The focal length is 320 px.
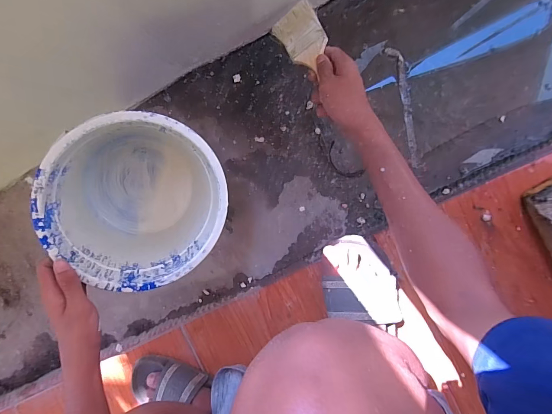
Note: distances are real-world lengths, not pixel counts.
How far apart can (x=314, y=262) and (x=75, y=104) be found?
49.7 centimetres

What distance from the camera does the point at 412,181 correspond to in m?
0.406

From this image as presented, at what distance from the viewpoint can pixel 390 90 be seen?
23.27 inches

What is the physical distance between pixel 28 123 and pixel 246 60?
1.250 feet

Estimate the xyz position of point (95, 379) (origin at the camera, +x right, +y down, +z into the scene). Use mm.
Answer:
(-220, 209, 380)

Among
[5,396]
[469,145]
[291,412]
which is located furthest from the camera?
[5,396]

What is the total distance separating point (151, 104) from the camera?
0.579m

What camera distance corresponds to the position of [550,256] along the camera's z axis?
1.917ft

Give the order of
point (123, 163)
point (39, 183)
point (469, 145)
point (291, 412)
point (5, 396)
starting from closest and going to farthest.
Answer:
point (291, 412) → point (39, 183) → point (123, 163) → point (469, 145) → point (5, 396)

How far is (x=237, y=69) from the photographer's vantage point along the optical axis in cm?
57.4

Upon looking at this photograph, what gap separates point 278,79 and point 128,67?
260 mm

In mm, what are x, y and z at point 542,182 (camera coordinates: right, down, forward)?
(452, -43, 589)

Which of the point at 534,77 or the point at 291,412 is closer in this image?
the point at 291,412

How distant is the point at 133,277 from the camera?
1.408ft

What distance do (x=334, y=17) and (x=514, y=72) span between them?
1.051ft

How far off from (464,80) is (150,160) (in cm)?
57.1

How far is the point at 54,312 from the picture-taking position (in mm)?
369

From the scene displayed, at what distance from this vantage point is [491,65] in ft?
1.907

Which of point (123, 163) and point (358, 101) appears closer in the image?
point (358, 101)

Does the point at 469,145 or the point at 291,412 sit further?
the point at 469,145

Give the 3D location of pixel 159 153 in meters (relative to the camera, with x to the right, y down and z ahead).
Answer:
(-0.208, -0.094, 0.559)

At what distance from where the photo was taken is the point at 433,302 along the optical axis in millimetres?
402

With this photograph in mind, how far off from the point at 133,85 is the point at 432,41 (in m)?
0.530
